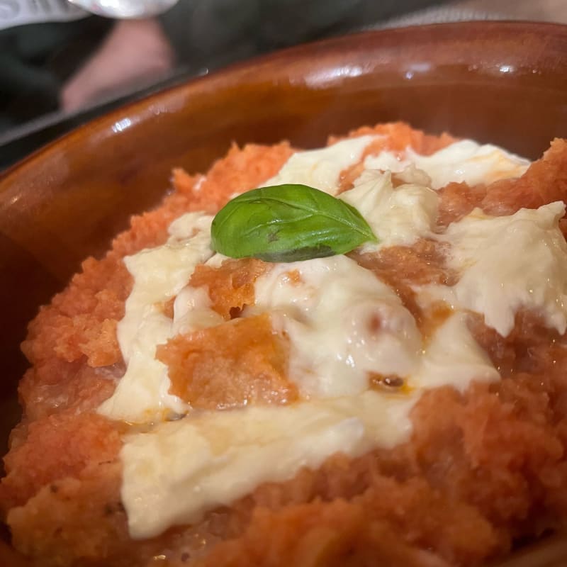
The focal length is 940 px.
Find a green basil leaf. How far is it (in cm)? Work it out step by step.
Pixel: (287, 225)
Endpoints: (212, 225), (368, 225)
Apparent size = 368 - 212 = 156 px
Physical size ≈ 4.2 cm
Depth = focal length * physical size / apparent size = 940 * 4.2 / 156 = 25.3 cm
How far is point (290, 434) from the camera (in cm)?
22.0
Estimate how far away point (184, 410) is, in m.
0.232
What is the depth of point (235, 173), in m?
0.309
